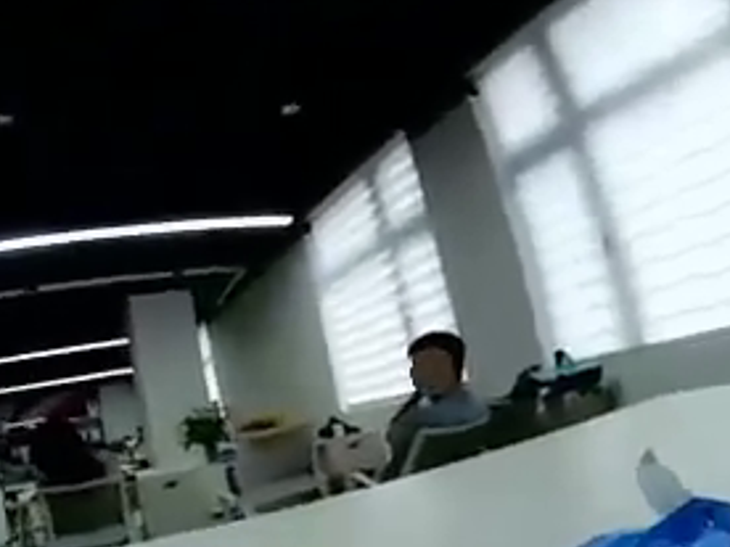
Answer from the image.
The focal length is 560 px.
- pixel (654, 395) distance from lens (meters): 2.44
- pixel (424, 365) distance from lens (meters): 2.70
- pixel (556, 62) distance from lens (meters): 2.92
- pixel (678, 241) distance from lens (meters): 2.35
